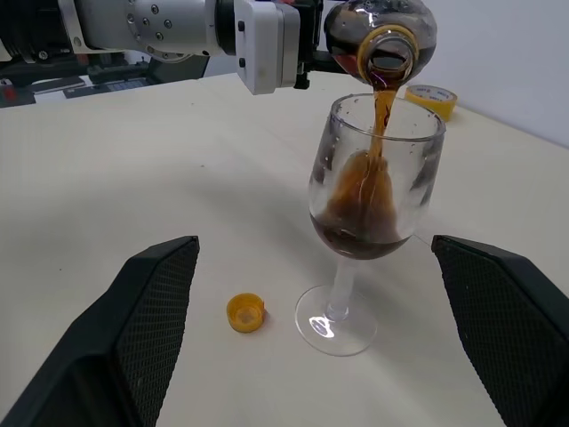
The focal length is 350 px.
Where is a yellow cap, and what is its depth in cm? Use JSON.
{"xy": [245, 307], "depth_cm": 29.4}
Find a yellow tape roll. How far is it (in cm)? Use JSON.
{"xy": [439, 100], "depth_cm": 58.5}
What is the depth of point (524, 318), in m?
0.065
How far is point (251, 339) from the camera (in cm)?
28.5
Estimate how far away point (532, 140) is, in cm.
57.8
